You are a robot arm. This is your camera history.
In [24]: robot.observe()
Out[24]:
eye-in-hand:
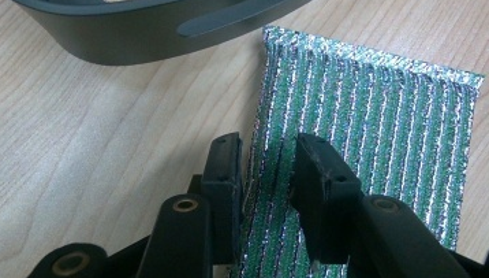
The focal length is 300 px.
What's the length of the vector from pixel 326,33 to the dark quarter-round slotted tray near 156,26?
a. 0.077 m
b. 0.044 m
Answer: a. 0.077 m
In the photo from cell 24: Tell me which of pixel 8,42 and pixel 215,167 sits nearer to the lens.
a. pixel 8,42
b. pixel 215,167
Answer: b. pixel 215,167
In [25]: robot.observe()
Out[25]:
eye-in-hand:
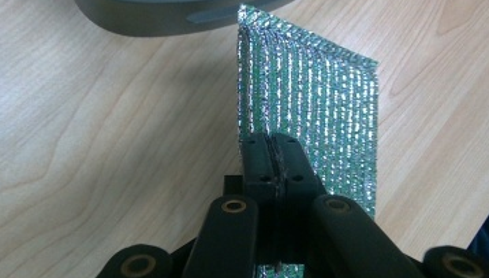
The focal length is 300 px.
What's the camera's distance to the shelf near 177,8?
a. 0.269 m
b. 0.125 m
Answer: b. 0.125 m
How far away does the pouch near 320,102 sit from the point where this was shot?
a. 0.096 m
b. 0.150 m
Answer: b. 0.150 m
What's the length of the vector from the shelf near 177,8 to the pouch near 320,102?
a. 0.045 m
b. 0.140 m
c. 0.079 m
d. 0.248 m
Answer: c. 0.079 m
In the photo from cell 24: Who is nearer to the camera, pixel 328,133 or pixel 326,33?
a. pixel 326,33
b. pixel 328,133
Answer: b. pixel 328,133
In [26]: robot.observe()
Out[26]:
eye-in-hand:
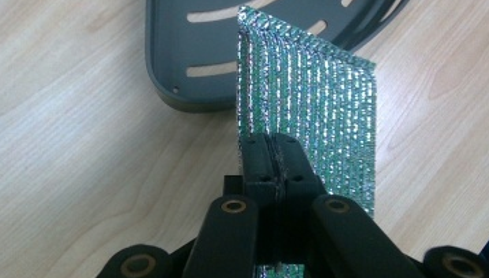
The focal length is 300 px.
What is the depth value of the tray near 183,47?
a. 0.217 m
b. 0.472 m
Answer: a. 0.217 m
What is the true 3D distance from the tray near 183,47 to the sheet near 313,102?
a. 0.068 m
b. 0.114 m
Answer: b. 0.114 m
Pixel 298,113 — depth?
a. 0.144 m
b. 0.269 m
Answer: a. 0.144 m
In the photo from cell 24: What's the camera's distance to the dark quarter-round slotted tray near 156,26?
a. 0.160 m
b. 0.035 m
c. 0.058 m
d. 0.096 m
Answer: d. 0.096 m
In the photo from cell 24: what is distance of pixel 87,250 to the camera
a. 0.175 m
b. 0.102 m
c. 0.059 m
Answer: c. 0.059 m
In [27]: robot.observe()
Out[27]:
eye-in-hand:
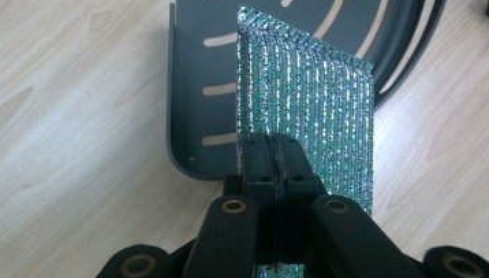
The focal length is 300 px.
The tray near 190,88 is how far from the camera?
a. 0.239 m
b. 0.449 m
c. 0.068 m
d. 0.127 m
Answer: a. 0.239 m
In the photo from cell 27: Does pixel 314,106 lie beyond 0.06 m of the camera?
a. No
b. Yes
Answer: b. Yes
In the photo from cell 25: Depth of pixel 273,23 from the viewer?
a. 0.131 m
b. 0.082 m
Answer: a. 0.131 m
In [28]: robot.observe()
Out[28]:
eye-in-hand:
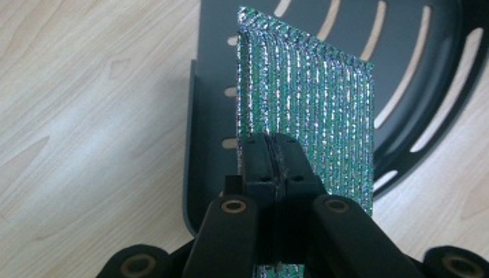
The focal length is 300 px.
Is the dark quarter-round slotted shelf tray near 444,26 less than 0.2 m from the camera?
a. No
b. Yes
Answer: a. No
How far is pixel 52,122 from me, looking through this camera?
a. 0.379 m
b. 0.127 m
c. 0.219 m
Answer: c. 0.219 m
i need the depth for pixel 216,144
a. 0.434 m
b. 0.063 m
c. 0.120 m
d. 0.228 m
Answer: d. 0.228 m
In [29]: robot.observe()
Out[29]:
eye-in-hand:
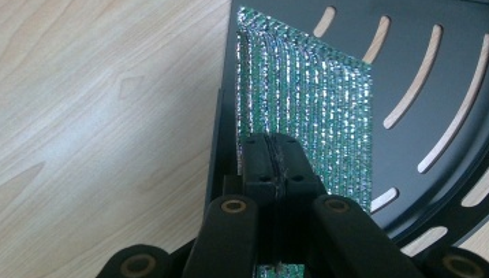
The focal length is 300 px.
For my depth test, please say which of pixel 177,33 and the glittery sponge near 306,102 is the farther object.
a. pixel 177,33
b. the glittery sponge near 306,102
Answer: a. pixel 177,33
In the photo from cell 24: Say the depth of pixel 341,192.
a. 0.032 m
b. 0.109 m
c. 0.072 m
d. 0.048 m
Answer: c. 0.072 m
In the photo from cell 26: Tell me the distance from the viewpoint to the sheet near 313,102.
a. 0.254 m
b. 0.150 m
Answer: b. 0.150 m
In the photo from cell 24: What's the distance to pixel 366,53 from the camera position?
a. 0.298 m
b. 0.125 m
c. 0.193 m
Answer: b. 0.125 m
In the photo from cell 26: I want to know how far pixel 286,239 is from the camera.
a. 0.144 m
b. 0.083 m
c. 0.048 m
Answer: b. 0.083 m
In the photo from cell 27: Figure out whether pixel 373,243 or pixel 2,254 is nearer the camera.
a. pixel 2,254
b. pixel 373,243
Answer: b. pixel 373,243
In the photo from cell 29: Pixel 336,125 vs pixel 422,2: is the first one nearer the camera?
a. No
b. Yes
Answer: b. Yes
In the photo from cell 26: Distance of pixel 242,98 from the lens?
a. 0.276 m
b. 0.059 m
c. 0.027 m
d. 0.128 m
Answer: d. 0.128 m
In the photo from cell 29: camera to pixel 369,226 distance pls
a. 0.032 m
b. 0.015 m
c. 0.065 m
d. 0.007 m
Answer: c. 0.065 m
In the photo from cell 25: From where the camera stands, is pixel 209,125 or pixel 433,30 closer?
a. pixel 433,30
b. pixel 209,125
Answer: b. pixel 209,125
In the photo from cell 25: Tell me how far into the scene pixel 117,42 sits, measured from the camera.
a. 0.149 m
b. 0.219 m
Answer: a. 0.149 m
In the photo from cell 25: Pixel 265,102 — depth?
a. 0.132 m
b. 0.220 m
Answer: a. 0.132 m
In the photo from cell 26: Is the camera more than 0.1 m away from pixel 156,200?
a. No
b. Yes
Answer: b. Yes
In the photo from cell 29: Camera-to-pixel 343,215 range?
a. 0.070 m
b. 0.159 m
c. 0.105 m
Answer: a. 0.070 m
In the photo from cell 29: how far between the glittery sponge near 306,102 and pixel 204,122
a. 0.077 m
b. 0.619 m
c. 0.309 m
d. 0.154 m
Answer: a. 0.077 m
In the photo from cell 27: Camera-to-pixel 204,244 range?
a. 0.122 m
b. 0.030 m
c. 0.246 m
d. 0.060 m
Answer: d. 0.060 m
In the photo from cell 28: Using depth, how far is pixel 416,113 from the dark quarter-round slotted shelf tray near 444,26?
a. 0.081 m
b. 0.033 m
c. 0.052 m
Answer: a. 0.081 m
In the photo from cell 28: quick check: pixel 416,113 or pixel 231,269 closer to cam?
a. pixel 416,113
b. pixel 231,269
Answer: b. pixel 231,269
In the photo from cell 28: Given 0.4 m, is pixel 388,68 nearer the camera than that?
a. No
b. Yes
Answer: b. Yes
